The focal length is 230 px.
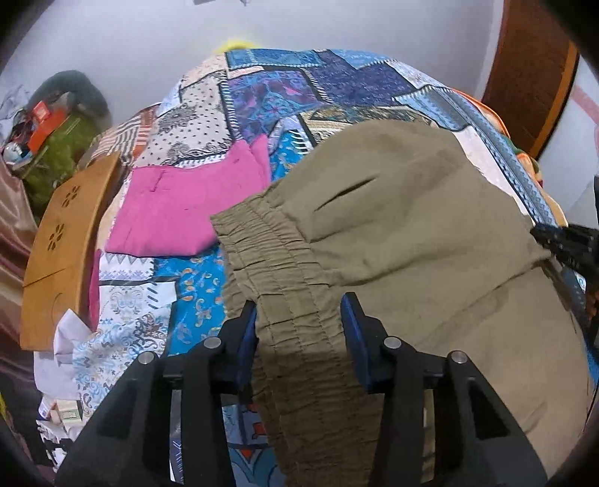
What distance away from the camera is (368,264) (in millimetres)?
141

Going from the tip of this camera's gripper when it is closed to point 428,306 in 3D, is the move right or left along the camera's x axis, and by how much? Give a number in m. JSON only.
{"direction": "right", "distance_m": 0.079}

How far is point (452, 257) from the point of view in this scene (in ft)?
0.45

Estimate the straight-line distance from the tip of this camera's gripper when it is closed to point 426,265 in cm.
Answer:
8.7

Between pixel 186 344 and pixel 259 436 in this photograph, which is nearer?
pixel 259 436

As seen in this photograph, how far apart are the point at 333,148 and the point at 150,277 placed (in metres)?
0.26

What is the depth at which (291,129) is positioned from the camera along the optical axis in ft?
0.92

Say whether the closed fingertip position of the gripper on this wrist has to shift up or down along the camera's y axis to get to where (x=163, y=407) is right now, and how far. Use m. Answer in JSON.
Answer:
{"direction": "down", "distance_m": 0.021}

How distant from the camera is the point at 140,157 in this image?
0.36m

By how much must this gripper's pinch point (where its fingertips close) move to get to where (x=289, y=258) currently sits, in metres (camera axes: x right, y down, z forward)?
(-0.007, -0.023, 0.019)

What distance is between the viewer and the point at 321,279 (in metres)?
0.14

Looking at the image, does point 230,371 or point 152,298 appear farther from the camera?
point 152,298

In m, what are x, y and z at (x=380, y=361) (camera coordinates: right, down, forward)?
(0.029, 0.043, 0.071)

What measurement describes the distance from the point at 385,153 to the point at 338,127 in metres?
0.10

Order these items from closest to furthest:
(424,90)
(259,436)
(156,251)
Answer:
(259,436) → (156,251) → (424,90)

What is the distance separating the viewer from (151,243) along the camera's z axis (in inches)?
9.86

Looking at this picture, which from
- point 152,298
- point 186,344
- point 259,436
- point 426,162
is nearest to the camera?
point 259,436

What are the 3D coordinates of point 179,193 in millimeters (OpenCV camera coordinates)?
(-176, -70, 298)

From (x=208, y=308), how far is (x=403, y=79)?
57.1cm

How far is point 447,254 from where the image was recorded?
13.9 cm

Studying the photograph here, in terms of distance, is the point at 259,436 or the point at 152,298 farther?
the point at 152,298

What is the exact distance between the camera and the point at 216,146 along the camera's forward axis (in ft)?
1.25

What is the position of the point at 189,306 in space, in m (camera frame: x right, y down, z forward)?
(-0.120, 0.070, 0.221)

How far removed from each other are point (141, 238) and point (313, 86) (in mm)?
451

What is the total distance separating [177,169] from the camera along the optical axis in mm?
333

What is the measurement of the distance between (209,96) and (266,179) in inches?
13.54

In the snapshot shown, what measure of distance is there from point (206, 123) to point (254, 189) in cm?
26.9
